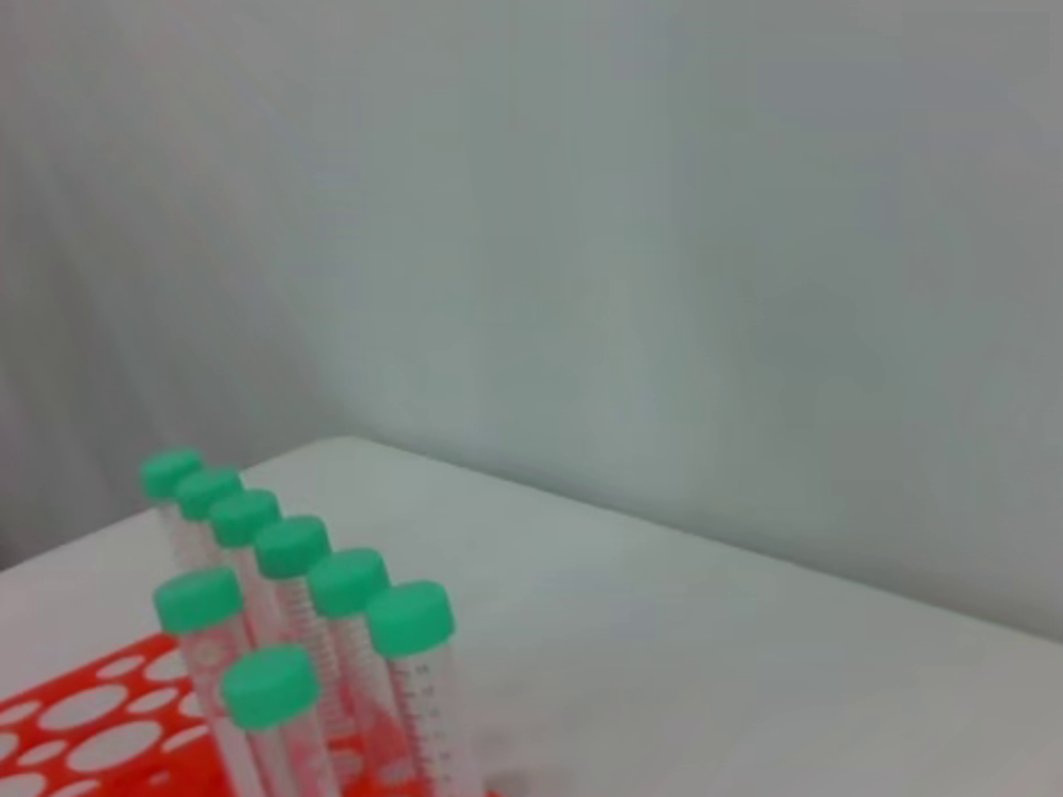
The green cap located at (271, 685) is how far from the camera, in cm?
32.3 cm
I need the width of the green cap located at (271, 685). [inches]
0.8 in
